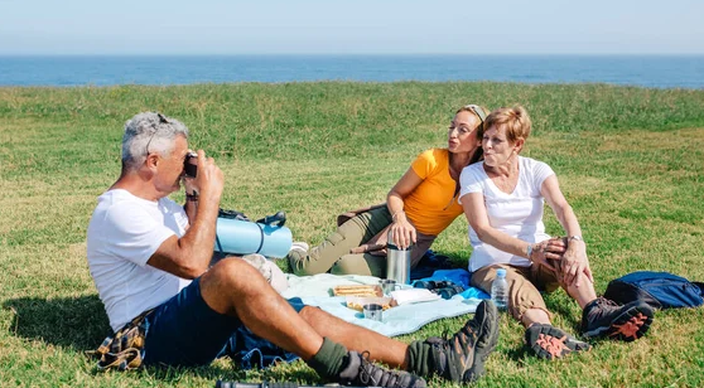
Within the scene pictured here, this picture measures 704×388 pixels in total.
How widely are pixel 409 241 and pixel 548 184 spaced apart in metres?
1.18

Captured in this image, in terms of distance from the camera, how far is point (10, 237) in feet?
26.4

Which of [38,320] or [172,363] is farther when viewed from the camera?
[38,320]

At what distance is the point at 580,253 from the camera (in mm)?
5223

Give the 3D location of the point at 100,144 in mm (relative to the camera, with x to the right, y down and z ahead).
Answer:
(-5185, -1027, 15264)

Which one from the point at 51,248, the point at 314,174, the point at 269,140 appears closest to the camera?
the point at 51,248

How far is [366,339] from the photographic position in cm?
426

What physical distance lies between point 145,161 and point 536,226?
3183 millimetres

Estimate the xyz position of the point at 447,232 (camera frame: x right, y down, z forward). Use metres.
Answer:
(1.10, 0.45, 8.65)

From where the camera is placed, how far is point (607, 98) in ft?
79.8

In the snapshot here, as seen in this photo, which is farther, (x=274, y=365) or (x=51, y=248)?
(x=51, y=248)

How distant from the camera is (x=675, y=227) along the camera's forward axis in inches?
330

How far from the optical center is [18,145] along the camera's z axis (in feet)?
49.7

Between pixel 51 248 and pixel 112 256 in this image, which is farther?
pixel 51 248

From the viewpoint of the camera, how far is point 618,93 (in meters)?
26.9

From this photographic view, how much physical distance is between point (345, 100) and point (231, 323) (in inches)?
765

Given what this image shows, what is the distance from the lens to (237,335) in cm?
442

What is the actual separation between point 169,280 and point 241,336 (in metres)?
0.55

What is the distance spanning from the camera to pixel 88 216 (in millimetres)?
9114

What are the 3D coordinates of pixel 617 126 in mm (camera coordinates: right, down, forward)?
(6544, -1664, 18430)

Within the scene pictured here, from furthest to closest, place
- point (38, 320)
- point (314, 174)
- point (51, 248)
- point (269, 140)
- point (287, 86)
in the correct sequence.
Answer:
point (287, 86) → point (269, 140) → point (314, 174) → point (51, 248) → point (38, 320)

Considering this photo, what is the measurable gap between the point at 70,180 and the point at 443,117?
10947mm

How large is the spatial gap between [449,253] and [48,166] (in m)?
7.99
